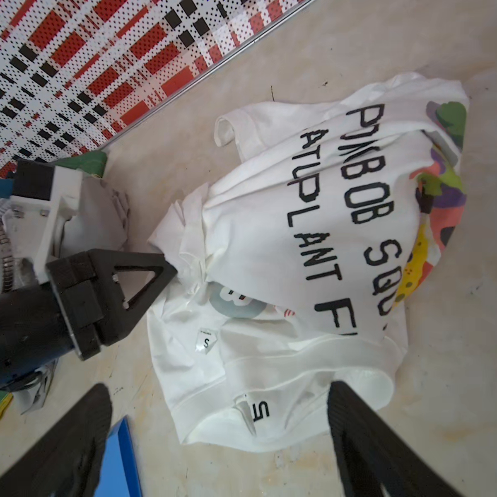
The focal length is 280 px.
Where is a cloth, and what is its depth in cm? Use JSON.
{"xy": [301, 247], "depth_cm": 16.8}
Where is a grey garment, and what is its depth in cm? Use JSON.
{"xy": [97, 228], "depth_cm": 37.7}
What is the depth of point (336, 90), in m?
0.30
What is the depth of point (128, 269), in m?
0.23
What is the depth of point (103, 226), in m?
0.38
